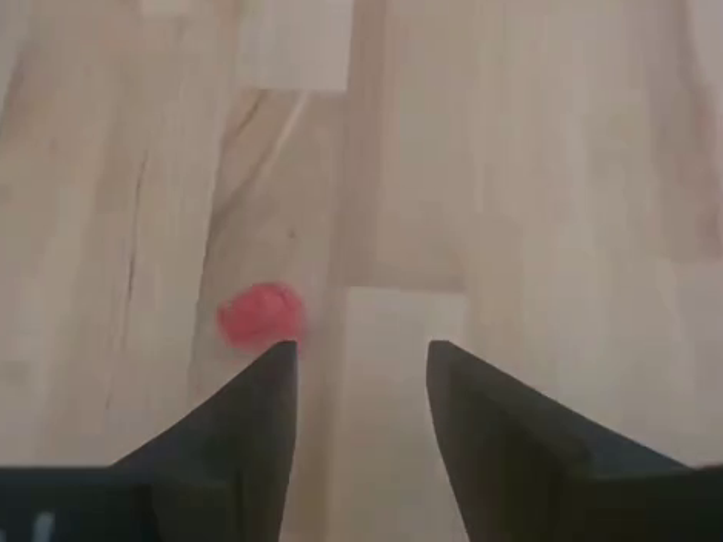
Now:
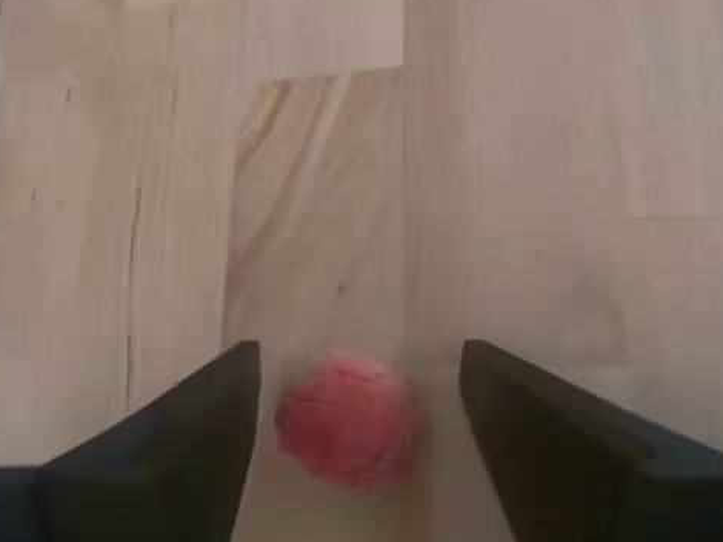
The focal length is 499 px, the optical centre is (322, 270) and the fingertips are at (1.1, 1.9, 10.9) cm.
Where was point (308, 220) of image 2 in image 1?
[293, 195]
